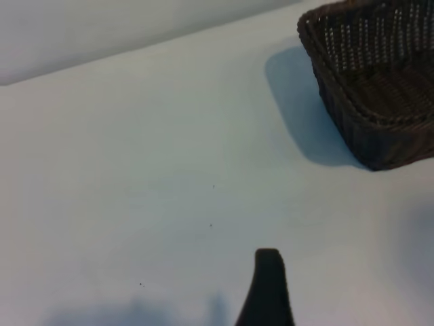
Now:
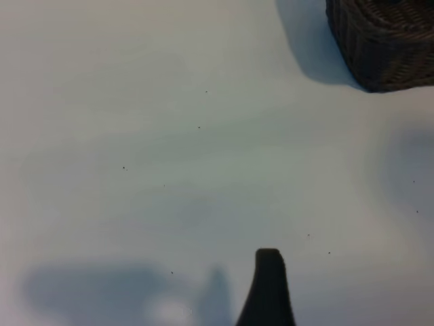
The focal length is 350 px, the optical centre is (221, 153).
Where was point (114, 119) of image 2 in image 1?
[127, 230]
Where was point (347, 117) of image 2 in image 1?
[355, 200]
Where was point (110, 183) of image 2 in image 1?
[130, 303]
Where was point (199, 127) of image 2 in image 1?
[210, 228]
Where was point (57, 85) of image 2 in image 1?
[67, 199]
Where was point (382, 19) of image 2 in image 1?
[376, 113]
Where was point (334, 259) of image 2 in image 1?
out of view
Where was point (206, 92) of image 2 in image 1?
[213, 188]
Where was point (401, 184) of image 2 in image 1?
[421, 271]
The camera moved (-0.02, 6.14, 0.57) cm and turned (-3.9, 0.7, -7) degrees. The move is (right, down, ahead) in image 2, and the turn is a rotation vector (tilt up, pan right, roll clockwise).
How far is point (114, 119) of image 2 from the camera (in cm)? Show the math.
Match in image 1: (127, 230)
Lens distortion: small
Without the rotation = (127, 230) rotated by (3.9, -0.7, 7) degrees = (116, 194)
Parallax in y = 194 - 119 = 75 px
Pixels from centre = 194 - 153 = 41 px
Depth = (focal length * move down - pixels from centre * move ahead) / parallax = (350 * 6.14 - 41 * 0.57) / 75 = (2149 - 23.37) / 75 = 2125.63 / 75 = 28.3 cm
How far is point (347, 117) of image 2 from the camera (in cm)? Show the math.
Match in image 1: (355, 200)
Lens distortion: small
Without the rotation = (355, 200) rotated by (3.9, -0.7, 7) degrees = (344, 191)
Parallax in y = 191 - 117 = 74 px
Pixels from centre = 191 - 153 = 38 px
Depth = (focal length * move down - pixels from centre * move ahead) / parallax = (350 * 6.14 - 38 * 0.57) / 74 = (2149 - 21.66) / 74 = 2127.34 / 74 = 28.7 cm
